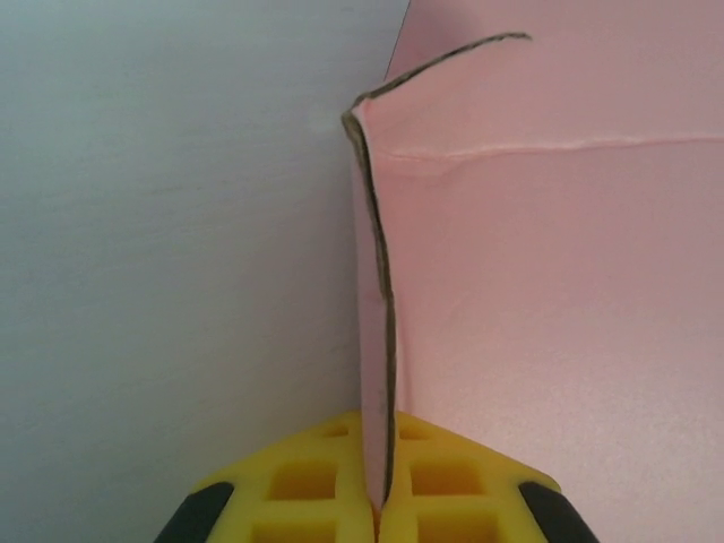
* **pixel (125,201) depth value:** 7 cm.
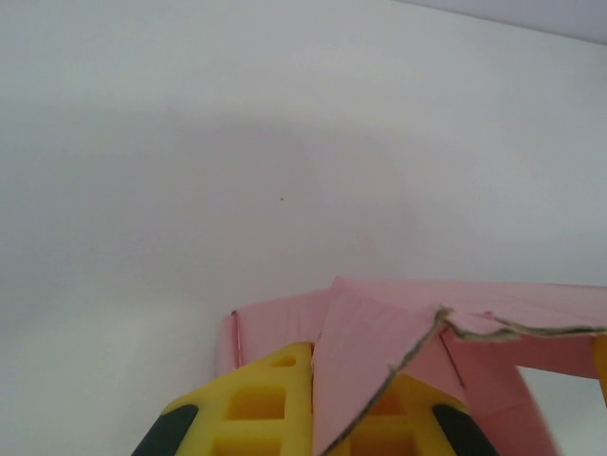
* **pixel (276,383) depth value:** 7 cm.
